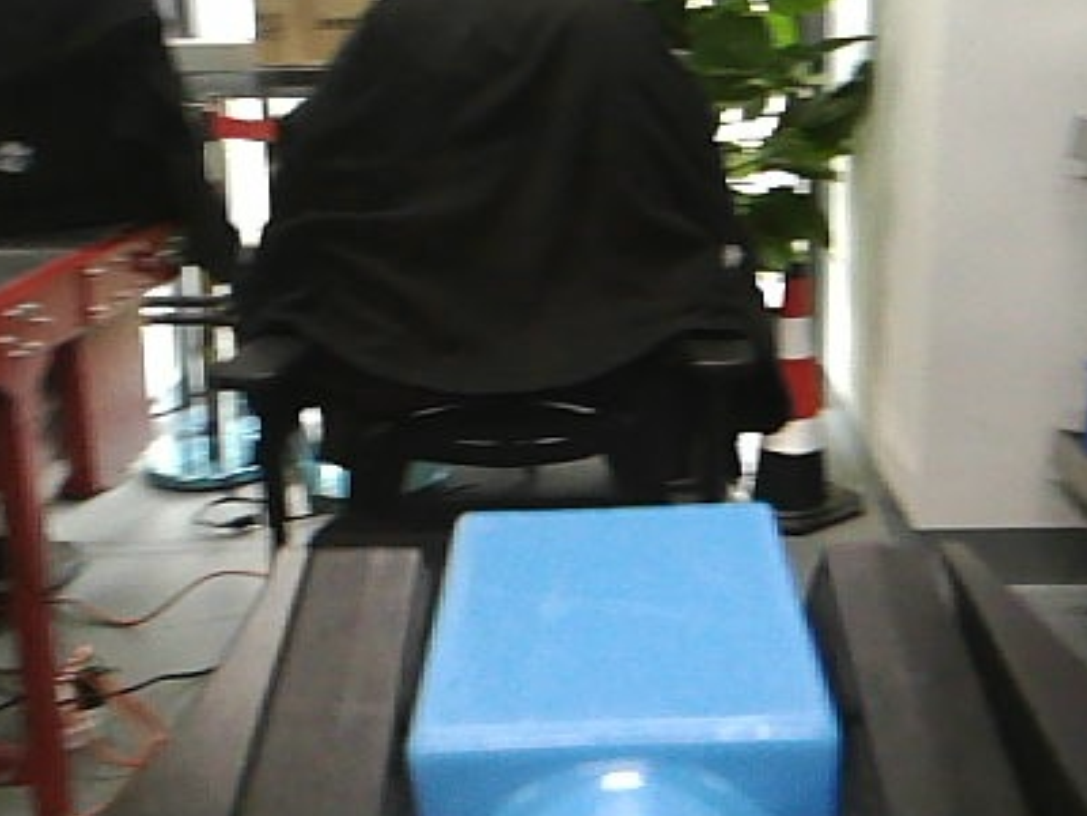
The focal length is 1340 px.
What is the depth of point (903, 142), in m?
2.43
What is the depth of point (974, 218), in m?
2.22
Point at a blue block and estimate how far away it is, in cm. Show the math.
Pixel: (626, 743)
Opposite edges: (411, 739), (838, 739)
Apparent span = 838 - 411 = 427 px
True span: about 2.7 cm
Distance = focal length * true span / apparent span = 1340 * 2.7 / 427 = 8.5 cm
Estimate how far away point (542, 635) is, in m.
0.09
